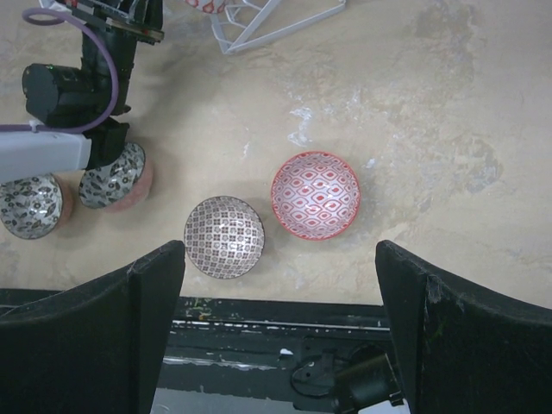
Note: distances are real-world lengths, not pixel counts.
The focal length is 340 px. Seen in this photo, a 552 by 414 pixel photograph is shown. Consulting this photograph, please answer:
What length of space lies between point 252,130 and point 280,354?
1.128ft

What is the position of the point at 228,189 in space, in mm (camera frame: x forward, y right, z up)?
(526, -82, 35)

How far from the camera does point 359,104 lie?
0.49m

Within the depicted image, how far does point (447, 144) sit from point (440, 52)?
0.429 feet

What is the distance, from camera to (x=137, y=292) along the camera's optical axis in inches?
4.13

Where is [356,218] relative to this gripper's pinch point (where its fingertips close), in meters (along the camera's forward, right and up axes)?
(0.345, 0.110, 0.006)

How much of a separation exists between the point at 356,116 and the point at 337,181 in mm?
102

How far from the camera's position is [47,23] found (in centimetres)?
47.5

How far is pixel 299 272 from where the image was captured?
509 mm

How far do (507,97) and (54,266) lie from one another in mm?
756

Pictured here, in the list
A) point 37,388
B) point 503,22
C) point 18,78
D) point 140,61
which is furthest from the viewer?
point 18,78

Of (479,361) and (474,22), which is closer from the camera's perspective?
(479,361)

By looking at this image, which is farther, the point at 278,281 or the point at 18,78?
the point at 18,78

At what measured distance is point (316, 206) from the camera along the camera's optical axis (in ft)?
1.62

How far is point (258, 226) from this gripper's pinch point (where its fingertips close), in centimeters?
31.3

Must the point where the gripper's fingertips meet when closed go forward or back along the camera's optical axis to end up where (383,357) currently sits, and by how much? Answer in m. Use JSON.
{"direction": "forward", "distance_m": 0.241}

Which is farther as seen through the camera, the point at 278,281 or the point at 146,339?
the point at 278,281

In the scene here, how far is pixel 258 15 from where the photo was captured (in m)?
0.51

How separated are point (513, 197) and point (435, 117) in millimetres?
152

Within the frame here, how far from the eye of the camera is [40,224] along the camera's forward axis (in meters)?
0.53

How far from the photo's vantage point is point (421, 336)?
3.81 inches

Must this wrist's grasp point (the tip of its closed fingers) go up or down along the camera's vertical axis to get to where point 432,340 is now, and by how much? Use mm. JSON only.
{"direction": "down", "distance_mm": 18}

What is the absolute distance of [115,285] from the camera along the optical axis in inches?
3.76

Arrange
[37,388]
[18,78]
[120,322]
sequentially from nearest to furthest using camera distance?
[37,388] < [120,322] < [18,78]

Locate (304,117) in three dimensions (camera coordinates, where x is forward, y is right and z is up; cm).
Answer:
(50.5, 3.4, 14.0)

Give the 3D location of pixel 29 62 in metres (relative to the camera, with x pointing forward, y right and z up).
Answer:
(0.581, -0.439, 0.259)

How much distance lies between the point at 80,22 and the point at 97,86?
0.07 metres
